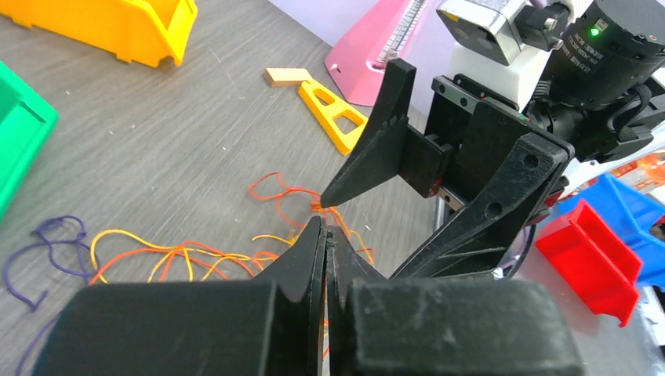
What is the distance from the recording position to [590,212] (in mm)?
602

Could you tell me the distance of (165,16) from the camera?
0.44 meters

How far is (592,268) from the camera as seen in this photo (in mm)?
544

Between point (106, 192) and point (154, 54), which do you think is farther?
point (154, 54)

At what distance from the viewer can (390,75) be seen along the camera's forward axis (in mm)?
239

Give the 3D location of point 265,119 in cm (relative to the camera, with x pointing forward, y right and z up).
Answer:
(44.3, -8.8, 9.1)

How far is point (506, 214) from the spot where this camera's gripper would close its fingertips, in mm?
117

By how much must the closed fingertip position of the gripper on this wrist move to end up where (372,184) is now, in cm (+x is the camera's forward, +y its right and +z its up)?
(13.4, 3.6, 2.2)

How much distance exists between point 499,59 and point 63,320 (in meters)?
0.21

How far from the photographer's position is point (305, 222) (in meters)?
0.38

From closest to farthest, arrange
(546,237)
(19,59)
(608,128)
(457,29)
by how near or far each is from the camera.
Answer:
1. (457,29)
2. (608,128)
3. (19,59)
4. (546,237)

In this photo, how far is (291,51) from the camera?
57.0 centimetres

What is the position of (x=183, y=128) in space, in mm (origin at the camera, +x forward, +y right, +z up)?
(369, -163, 66)

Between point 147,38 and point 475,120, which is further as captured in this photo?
point 147,38

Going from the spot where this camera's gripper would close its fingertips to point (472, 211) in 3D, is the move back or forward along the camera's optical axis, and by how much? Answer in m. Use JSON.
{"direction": "forward", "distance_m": 0.044}

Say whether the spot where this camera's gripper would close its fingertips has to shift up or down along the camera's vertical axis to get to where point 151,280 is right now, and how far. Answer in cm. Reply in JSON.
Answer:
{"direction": "down", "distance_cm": 5.5}

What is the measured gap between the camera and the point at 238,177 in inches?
14.52

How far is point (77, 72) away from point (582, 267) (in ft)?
2.46

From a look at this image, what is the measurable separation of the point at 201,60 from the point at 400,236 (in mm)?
350

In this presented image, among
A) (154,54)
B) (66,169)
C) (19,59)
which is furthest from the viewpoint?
(154,54)

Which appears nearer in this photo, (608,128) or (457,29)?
(457,29)

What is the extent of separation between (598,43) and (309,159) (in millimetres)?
310

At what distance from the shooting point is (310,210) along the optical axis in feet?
1.29

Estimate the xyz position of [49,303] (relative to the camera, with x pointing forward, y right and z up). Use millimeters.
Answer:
(230, -194, -79)

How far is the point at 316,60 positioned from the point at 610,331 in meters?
0.68

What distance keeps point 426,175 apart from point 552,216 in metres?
0.57

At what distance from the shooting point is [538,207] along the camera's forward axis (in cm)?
19.0
